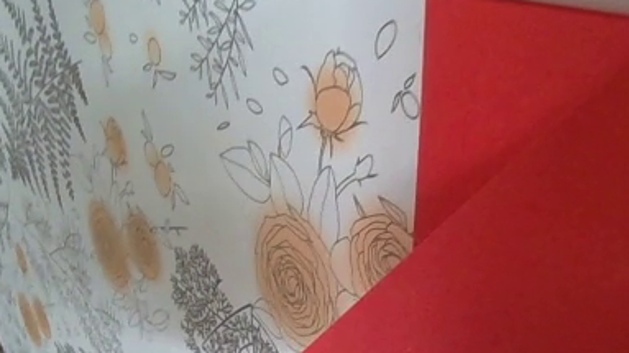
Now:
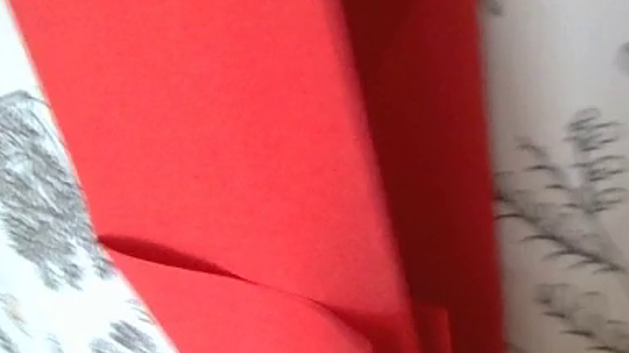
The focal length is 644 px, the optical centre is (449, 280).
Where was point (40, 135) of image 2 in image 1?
[258, 329]
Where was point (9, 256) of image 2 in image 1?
out of view
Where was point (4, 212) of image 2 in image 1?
out of view
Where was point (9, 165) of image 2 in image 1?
out of view
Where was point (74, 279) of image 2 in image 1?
out of view
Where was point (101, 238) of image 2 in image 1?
out of view
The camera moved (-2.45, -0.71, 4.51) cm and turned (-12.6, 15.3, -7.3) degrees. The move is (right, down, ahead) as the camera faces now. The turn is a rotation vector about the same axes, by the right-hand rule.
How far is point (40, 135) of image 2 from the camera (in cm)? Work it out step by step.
Match in image 1: (258, 329)
Lens distortion: too large to triangulate
Depth ≈ 13.2 cm
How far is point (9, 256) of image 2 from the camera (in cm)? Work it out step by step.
Match in image 1: out of view, so can't triangulate
Depth ≈ 16.1 cm
